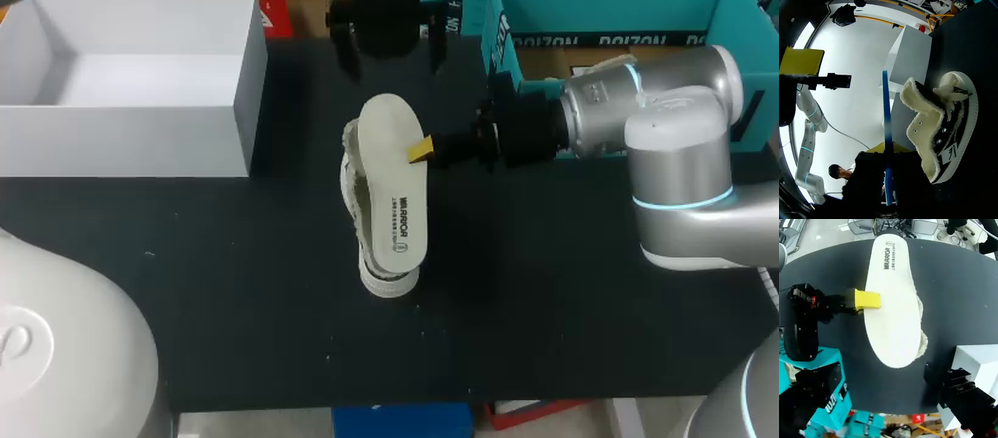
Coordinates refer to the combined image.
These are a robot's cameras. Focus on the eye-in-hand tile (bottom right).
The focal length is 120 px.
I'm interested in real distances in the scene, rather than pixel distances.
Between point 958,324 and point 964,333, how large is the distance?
43 millimetres

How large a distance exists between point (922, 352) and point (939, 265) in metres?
0.273

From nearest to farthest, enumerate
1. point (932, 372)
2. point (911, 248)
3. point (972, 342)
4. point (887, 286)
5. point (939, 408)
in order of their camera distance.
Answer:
1. point (932, 372)
2. point (887, 286)
3. point (911, 248)
4. point (972, 342)
5. point (939, 408)

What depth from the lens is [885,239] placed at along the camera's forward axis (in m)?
0.175

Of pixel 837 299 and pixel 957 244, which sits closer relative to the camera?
pixel 837 299

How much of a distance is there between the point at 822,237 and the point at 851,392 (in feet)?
5.303

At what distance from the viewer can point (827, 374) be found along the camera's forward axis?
7.4 cm

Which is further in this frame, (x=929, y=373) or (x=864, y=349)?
(x=864, y=349)

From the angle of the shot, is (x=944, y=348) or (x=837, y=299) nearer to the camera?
(x=837, y=299)

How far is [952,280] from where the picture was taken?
0.300 metres

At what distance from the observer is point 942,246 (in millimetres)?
279

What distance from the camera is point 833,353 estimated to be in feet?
1.081

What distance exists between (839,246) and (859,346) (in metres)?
0.358

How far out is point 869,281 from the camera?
0.544ft

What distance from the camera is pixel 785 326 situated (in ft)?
0.362

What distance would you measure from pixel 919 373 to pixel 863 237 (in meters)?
1.184

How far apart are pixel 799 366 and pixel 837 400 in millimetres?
174

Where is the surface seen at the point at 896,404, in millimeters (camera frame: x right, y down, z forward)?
(37, 312, 401)

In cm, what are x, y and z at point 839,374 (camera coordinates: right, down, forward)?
(-4.6, 4.5, 9.9)

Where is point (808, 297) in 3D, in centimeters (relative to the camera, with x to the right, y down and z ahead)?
(-9.9, -3.8, 11.4)

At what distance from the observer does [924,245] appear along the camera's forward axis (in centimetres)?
28.5

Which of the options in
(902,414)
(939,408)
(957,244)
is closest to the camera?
(939,408)

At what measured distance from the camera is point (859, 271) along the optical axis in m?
0.314
